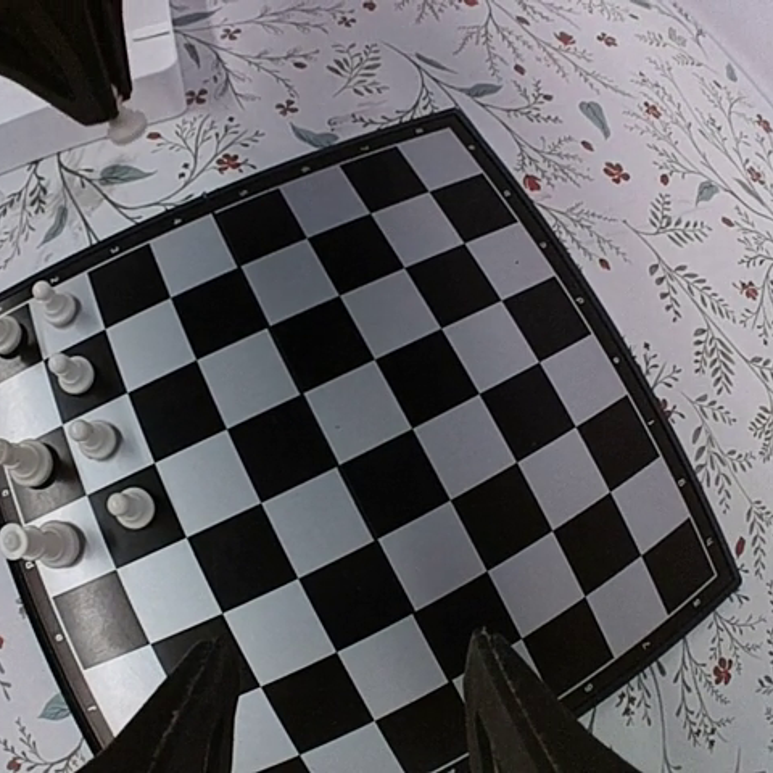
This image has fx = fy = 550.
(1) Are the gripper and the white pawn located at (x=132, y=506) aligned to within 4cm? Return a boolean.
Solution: False
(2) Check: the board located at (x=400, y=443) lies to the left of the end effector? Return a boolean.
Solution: False
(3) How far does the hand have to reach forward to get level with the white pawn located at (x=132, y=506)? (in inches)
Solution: 3.6in
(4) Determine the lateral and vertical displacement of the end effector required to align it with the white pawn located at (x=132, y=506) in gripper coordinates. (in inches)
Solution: Left by 3.1in, down by 1.4in
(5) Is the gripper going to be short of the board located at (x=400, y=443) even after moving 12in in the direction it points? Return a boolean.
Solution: False
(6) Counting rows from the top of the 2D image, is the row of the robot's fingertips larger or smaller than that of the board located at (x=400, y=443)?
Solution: Larger
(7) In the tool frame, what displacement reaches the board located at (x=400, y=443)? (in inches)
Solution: Right by 0.9in, down by 0.9in, forward by 4.6in
